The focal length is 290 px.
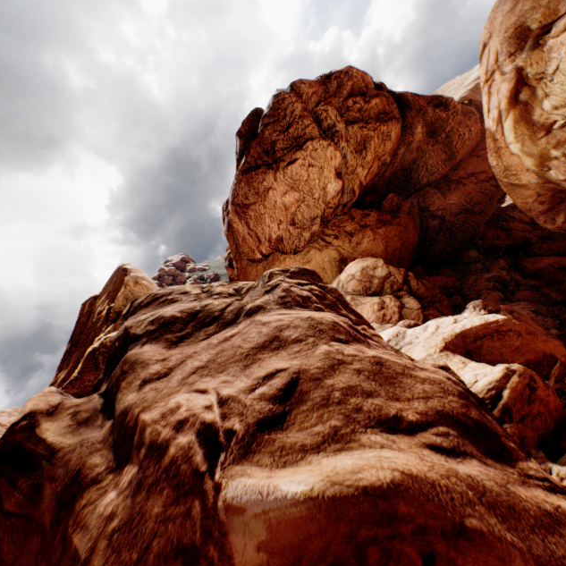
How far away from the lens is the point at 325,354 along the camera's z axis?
7.57m

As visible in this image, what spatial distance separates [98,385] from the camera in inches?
492

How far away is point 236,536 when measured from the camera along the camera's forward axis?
436cm

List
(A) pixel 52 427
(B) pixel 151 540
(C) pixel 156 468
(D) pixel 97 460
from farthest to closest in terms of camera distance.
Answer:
(A) pixel 52 427 → (D) pixel 97 460 → (C) pixel 156 468 → (B) pixel 151 540

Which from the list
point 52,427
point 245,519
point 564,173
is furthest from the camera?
point 564,173

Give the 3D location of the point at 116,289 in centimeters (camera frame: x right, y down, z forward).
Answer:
(-1564, 57, 2693)

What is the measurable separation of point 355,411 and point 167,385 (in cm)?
500

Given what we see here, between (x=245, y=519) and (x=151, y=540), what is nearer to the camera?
(x=245, y=519)

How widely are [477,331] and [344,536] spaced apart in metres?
11.2

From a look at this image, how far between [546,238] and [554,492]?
4819 cm

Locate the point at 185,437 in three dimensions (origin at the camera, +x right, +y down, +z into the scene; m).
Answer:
(-1.95, 3.10, 5.73)

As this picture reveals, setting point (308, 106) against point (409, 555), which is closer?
point (409, 555)

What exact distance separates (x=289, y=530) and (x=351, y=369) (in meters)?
3.67

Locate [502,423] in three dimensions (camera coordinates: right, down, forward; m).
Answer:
(6.85, 4.38, 8.93)

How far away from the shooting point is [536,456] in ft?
27.4

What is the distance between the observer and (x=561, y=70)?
12668 mm

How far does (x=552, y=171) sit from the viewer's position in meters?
14.6

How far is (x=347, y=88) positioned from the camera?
89.1 feet

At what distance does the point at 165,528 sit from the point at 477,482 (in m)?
5.31

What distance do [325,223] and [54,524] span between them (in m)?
29.9

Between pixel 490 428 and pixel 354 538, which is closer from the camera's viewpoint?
pixel 354 538

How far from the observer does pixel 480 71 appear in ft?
58.1

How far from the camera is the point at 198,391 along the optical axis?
269 inches
